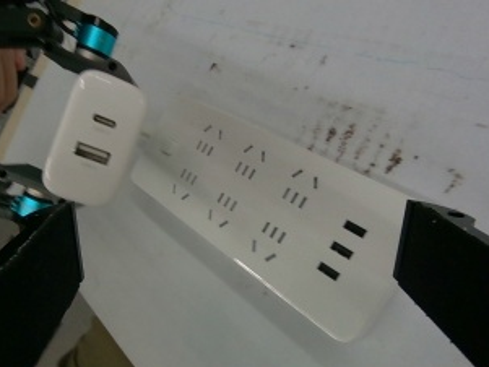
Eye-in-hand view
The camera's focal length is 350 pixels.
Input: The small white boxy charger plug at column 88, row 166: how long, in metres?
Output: The physical length of the small white boxy charger plug at column 88, row 166 comes to roughly 0.047 metres.
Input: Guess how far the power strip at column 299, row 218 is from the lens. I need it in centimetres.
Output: The range from the camera to the power strip at column 299, row 218 is 21.6 centimetres.
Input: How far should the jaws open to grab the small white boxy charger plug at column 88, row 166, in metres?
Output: The real width of the small white boxy charger plug at column 88, row 166 is roughly 0.027 metres.
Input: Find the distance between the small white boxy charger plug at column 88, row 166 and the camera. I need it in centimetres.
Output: In this image, the depth of the small white boxy charger plug at column 88, row 166 is roughly 12.9 centimetres.
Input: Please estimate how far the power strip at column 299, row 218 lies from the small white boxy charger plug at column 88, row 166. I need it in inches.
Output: A string stretched from the power strip at column 299, row 218 to the small white boxy charger plug at column 88, row 166 would measure 5.3 inches.
